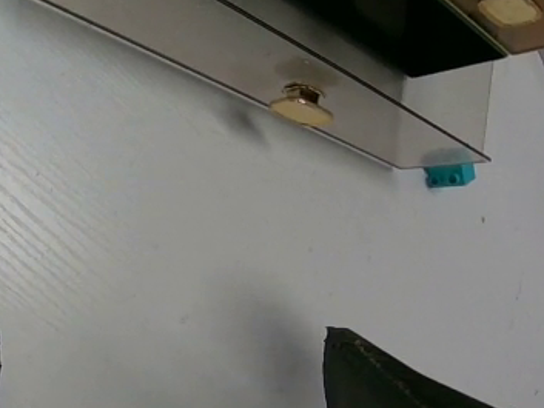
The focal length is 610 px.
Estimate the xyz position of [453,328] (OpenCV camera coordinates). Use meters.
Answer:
(0.167, 0.117, 0.582)

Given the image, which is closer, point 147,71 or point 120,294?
point 120,294

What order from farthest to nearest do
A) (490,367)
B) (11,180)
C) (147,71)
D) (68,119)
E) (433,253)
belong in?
(490,367) > (433,253) > (147,71) > (68,119) > (11,180)

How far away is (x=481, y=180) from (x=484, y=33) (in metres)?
0.212

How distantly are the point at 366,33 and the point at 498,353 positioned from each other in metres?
0.362

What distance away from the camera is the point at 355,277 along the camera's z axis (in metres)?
0.476

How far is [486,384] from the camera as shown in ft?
2.050

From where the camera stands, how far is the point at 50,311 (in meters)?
0.293

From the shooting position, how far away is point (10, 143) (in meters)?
0.284

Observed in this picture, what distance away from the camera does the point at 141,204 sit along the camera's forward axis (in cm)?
33.7

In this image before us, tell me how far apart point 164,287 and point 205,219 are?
0.168 feet

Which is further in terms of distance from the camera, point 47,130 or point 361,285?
point 361,285

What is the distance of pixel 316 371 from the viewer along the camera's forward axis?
440mm

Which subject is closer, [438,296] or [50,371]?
[50,371]

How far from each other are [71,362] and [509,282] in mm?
505

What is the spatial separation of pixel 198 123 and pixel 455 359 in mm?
359

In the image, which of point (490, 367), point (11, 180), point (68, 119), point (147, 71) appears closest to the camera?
point (11, 180)

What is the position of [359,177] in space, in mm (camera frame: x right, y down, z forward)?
(66, -19, 486)

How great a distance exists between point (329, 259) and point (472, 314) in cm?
22.3

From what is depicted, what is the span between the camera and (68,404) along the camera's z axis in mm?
297

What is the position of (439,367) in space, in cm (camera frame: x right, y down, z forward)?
(15.1, 14.9, 56.2)

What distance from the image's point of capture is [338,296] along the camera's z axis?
1.514 feet

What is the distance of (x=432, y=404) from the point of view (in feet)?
0.315
